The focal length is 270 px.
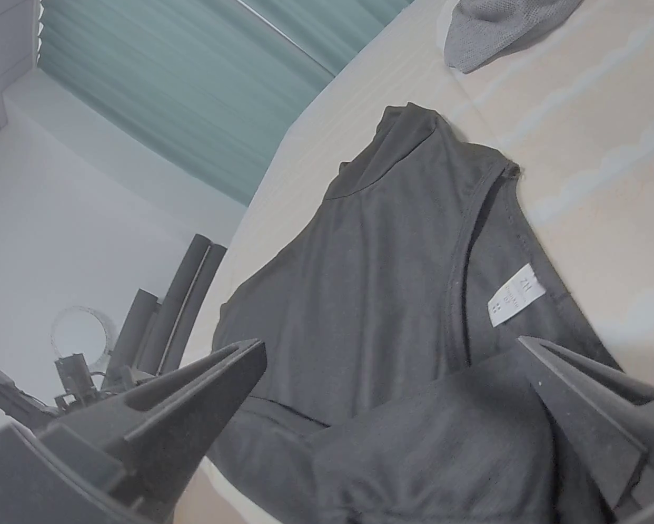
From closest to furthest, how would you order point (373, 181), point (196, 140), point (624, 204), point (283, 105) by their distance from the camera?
point (624, 204)
point (373, 181)
point (283, 105)
point (196, 140)

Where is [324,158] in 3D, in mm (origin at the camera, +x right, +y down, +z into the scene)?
(-10, -207, 528)

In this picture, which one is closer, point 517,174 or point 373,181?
point 517,174

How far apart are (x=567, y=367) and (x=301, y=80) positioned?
179.0 cm

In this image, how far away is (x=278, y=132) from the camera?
1848mm

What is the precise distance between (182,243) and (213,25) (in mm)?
1735

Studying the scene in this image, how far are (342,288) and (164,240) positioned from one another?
2.470m

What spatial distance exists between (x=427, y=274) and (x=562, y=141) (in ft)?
0.424

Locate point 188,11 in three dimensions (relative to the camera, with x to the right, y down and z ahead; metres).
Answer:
(-0.927, -1.413, 1.156)

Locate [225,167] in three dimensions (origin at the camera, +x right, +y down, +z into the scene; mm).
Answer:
(-932, -798, 2317)

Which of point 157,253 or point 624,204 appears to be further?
point 157,253

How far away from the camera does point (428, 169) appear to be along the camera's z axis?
224 mm

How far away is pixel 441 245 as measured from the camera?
0.586 feet

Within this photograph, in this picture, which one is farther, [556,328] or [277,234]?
[277,234]

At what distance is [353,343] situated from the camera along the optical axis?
0.215 m

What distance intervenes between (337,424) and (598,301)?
0.582 feet

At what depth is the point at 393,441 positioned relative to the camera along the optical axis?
14.0cm

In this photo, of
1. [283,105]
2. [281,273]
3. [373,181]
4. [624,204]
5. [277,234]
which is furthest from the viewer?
[283,105]

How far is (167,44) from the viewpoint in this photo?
1.374 m

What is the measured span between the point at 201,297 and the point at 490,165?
7.770 ft

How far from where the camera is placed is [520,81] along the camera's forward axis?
16.4 centimetres

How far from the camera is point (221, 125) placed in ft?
6.226

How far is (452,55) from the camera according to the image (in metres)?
0.242
